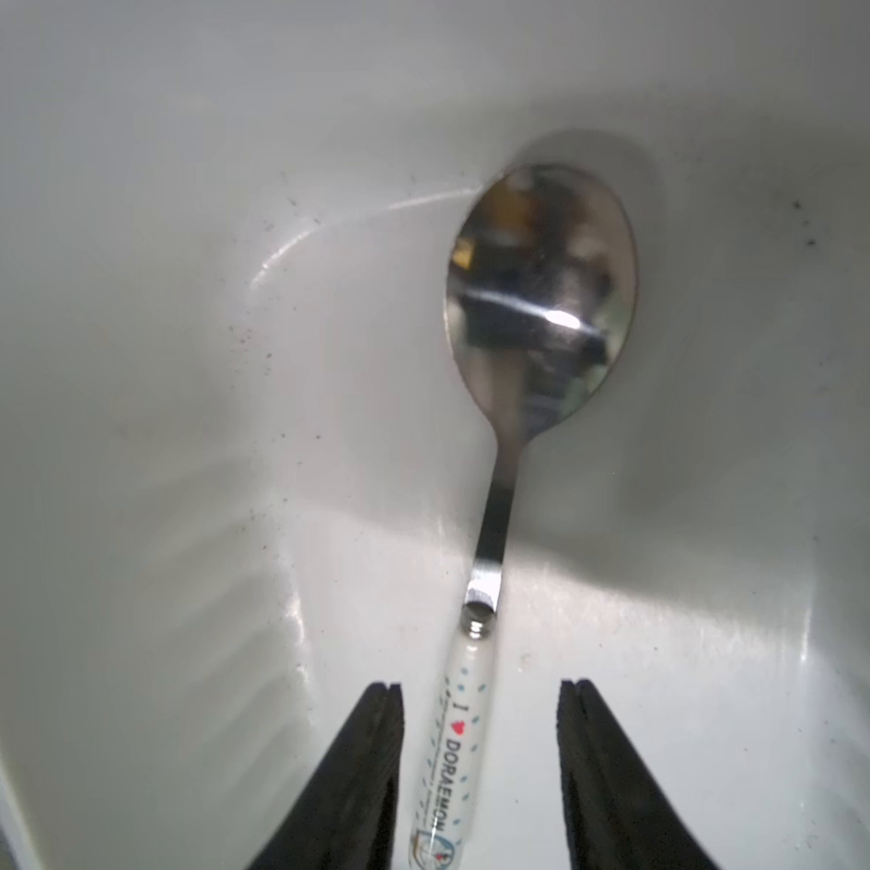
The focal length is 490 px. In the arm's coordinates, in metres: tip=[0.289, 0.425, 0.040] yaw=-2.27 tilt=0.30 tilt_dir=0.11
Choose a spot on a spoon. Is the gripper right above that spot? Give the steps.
Spoon: at (541, 300)
Where the gripper would land: (496, 614)
Error right in the image: about 0.010 m
Error up in the image: about 0.072 m
Image right, in the arm's axes = (cos(yaw), sin(yaw)) = (cos(-2.27), sin(-2.27)) = (-0.644, -0.765)
Image up, in the arm's axes = (-sin(yaw), cos(yaw)) = (0.765, -0.644)
Move = error right * image right + error up * image up = 0.010 * (-0.644, -0.765) + 0.072 * (0.765, -0.644) = (0.049, -0.054) m
New position = tip + move = (0.289, 0.425) + (0.049, -0.054) = (0.338, 0.371) m
Length of the move = sqrt(0.049^2 + (-0.054)^2) = 0.073 m
Lined up (within 0.02 m)? 0.073 >= 0.02, so no
